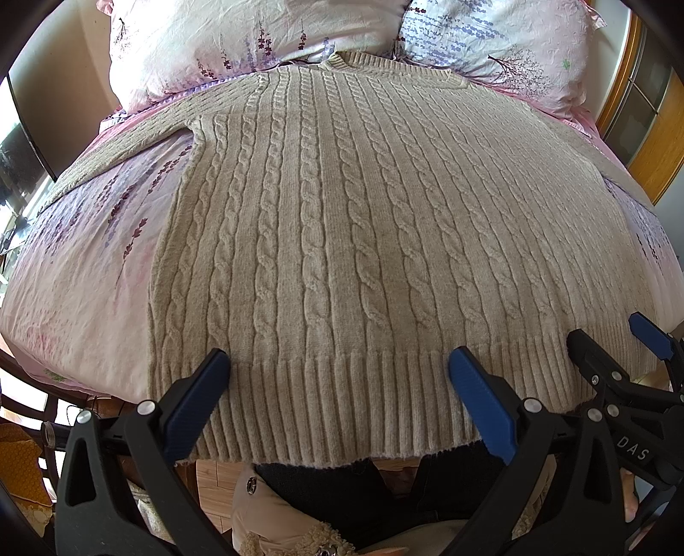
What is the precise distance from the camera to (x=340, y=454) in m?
0.088

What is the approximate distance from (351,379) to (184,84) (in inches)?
18.38

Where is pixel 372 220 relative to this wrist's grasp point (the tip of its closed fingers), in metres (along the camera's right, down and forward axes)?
(0.017, -0.066, 0.009)

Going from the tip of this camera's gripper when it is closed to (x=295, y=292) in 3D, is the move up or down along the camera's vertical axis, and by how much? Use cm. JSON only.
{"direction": "up", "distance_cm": 2.9}

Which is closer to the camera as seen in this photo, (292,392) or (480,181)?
(292,392)

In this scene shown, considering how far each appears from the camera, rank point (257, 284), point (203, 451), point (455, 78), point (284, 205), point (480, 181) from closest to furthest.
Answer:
point (203, 451), point (257, 284), point (284, 205), point (480, 181), point (455, 78)

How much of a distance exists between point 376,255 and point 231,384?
9.1 cm

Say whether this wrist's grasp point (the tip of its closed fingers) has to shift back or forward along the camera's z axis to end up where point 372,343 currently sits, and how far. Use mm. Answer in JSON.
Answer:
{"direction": "back", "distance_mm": 24}

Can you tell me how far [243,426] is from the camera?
3.64 inches

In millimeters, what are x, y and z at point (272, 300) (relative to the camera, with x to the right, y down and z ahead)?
(-31, 10, 118)

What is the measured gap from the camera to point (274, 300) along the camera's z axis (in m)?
0.119

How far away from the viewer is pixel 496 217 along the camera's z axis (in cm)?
14.8

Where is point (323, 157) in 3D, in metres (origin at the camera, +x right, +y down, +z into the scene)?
(-0.012, -0.082, 0.164)

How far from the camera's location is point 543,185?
0.569 ft

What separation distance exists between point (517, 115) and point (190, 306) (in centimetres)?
43.5

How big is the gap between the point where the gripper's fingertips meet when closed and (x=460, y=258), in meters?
0.080

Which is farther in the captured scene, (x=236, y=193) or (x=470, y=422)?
(x=236, y=193)

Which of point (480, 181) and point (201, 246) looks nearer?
point (201, 246)

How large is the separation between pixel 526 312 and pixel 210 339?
0.161 meters

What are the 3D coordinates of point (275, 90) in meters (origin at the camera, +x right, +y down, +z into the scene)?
(-0.077, -0.222, 0.243)

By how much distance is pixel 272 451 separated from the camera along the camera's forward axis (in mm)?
89

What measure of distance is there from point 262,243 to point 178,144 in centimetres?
19.0

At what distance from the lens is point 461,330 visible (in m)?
0.113

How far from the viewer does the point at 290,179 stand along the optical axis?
15.5 cm

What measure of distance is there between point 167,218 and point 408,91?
294 mm

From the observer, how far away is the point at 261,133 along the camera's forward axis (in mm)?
189

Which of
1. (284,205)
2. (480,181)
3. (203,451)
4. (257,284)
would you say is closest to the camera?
(203,451)
